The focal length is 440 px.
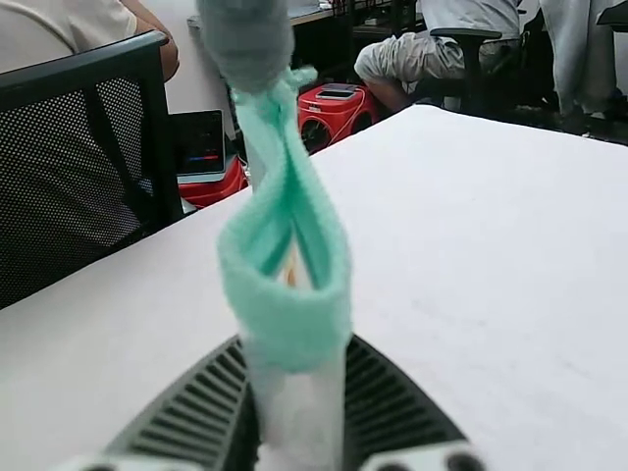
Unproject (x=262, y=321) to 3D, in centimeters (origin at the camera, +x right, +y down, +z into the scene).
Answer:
(-1.3, 2.2, 11.4)

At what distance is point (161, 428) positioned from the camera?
0.12m

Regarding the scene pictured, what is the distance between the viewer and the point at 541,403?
26.4 cm

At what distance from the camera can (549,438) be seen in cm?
24.8

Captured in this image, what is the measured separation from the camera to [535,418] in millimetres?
258

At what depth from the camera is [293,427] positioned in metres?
0.13

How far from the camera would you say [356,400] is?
130 mm

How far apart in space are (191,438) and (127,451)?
1.6 cm

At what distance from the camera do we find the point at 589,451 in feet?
0.78

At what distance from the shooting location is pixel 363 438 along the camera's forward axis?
0.12 m

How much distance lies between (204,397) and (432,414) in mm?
64

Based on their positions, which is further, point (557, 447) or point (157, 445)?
point (557, 447)

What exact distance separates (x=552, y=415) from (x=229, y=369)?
214 millimetres

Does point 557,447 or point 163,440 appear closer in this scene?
point 163,440

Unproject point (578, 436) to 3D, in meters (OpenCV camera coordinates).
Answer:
(0.147, 0.112, 0.246)

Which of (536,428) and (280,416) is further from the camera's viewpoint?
(536,428)

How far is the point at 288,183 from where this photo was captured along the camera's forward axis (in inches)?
5.17

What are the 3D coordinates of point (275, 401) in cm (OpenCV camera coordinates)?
(-1.2, 4.9, 13.0)

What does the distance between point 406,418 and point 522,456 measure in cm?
16.4

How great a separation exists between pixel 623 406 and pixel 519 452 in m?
0.07

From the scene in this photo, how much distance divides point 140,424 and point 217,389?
2.2 cm
